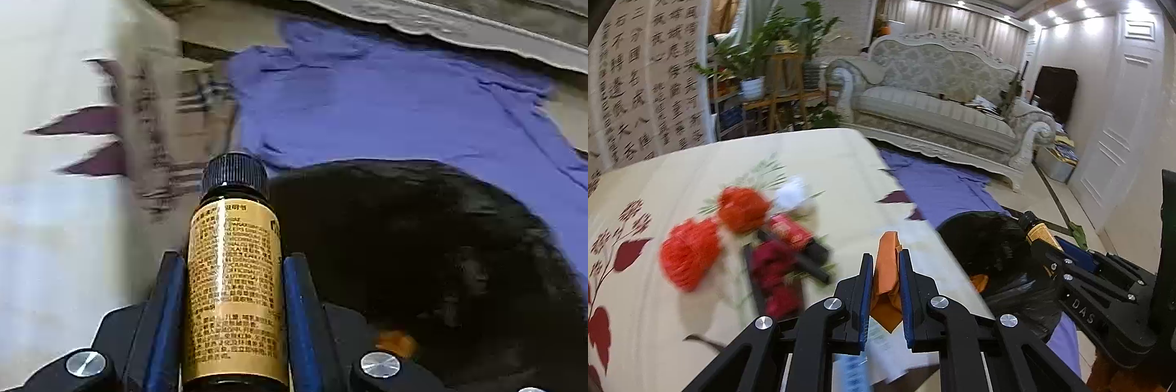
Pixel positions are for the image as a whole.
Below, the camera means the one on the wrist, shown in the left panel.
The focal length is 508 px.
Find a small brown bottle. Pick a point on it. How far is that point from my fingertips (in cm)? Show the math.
Where the fingertips would meet: pixel (240, 285), depth ≈ 12.9 cm
Small brown bottle: pixel (232, 297), depth ≈ 10.5 cm
Ahead = object depth − fingertip depth = 10.5 − 12.9 = -2.4 cm
Right of the fingertips ≈ -0.2 cm
Down from the fingertips ≈ -0.4 cm
Total distance = √(ahead² + right² + down²) = √((-2.4)² + (-0.2)² + (-0.4)²) = 2.4 cm
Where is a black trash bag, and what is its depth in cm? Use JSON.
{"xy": [465, 264], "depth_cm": 33.8}
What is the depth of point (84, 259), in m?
0.205
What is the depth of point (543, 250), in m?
0.288
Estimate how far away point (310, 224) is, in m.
0.356
